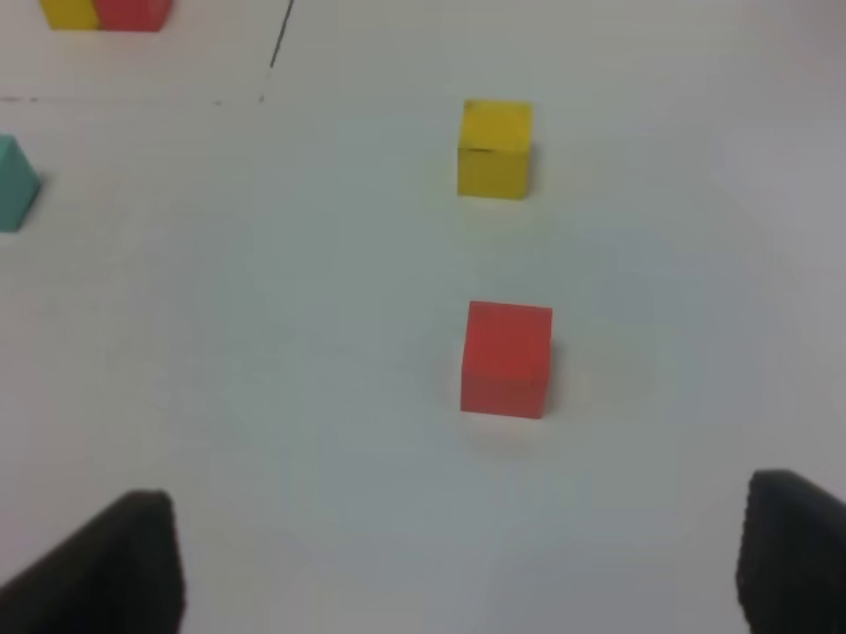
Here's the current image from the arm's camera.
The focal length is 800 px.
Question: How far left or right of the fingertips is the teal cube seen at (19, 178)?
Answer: 22.9 centimeters left

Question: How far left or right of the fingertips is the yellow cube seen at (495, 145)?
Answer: 4.7 centimeters right

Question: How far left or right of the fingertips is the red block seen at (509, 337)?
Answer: 4.4 centimeters right

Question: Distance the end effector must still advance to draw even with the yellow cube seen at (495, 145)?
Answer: Approximately 35.3 centimeters

